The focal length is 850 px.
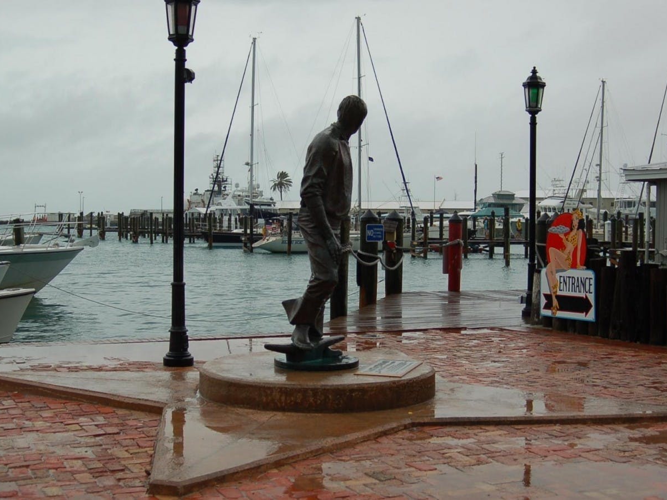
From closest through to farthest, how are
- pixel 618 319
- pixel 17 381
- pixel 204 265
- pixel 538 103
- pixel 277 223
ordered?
pixel 17 381
pixel 618 319
pixel 538 103
pixel 204 265
pixel 277 223

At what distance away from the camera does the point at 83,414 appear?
21.3 feet

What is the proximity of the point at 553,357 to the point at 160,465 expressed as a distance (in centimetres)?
584

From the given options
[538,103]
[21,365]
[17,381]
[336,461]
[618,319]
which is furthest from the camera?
[538,103]

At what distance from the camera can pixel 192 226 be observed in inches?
3118

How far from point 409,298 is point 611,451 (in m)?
11.1

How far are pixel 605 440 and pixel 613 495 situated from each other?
124cm

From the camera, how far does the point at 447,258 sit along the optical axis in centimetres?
1787

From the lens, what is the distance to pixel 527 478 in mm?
4879

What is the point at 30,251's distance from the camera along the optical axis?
27418mm

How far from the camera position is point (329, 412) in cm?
634

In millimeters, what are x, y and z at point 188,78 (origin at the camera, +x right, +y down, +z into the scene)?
(-1497, -1773, 8802)

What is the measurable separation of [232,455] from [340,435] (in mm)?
843

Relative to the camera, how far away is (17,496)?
15.0 ft

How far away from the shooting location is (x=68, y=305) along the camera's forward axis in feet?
93.9

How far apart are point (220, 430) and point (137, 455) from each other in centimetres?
62

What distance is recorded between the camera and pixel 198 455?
515 centimetres

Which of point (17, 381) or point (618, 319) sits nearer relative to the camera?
point (17, 381)

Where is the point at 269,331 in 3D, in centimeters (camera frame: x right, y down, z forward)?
(-157, 201, 2102)

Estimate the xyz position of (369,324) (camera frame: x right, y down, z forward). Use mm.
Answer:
(534, 1113, 12625)

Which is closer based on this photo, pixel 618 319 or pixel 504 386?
pixel 504 386

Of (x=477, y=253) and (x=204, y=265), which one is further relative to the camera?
(x=477, y=253)

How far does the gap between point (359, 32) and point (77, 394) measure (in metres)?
40.9
